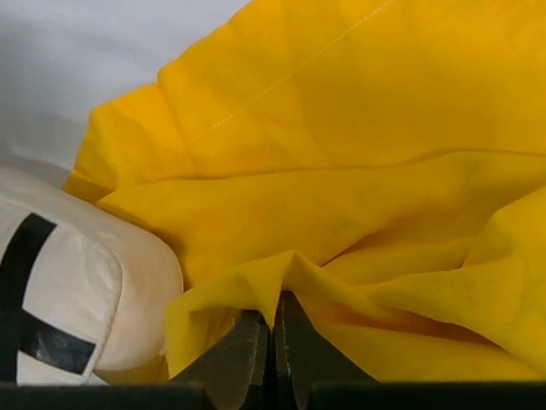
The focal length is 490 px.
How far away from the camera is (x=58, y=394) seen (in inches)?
1.31

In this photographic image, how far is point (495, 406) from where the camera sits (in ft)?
0.106

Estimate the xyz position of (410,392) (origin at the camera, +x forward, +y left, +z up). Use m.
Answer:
(0.033, -0.010, -0.013)

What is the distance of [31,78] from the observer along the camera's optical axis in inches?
11.72

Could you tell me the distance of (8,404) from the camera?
0.033 m

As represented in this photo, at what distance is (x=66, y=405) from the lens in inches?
1.29

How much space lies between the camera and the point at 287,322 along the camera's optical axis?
11.0 centimetres

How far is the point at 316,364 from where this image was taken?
8.6 centimetres

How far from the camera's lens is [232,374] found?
8.2cm

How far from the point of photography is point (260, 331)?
0.345 ft

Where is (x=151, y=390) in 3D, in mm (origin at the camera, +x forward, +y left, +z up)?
(33, 8, -13)
